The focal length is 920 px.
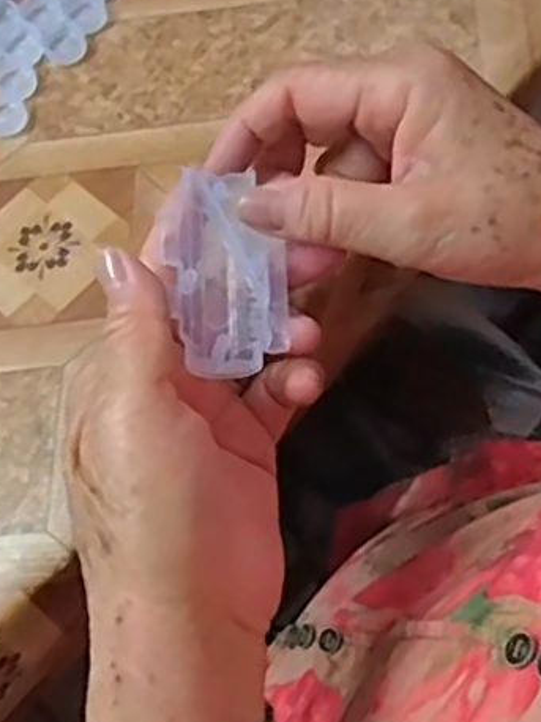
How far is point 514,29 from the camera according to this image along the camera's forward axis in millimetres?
428

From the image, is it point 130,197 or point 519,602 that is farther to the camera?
point 130,197

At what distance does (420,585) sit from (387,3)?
0.268 m

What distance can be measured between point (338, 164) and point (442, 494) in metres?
0.188

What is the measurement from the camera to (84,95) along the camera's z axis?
42.2 centimetres

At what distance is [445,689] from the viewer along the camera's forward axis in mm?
297

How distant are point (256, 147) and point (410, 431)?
214 millimetres

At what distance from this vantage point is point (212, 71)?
16.66 inches

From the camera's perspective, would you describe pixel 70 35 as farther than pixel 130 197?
Yes

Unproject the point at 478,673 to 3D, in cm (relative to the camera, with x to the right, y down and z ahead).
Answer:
(6.5, 9.8, 29.0)

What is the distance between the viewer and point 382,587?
1.276ft

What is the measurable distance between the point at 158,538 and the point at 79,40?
11.07 inches

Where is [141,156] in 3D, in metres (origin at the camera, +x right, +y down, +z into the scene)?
(-0.057, -0.090, 0.404)

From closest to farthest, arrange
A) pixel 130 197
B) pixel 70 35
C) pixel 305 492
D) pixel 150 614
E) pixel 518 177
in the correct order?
pixel 150 614, pixel 518 177, pixel 130 197, pixel 70 35, pixel 305 492

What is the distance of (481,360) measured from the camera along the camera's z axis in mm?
483

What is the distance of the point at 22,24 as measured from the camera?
1.433ft

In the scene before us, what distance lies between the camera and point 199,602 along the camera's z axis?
0.825ft

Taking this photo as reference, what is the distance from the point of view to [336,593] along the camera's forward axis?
411mm

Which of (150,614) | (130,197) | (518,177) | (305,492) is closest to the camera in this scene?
(150,614)

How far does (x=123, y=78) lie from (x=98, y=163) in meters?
0.049

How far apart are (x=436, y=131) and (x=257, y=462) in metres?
0.123

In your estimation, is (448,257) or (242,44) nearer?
(448,257)

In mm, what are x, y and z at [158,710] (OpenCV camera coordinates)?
(-30, 94, 247)
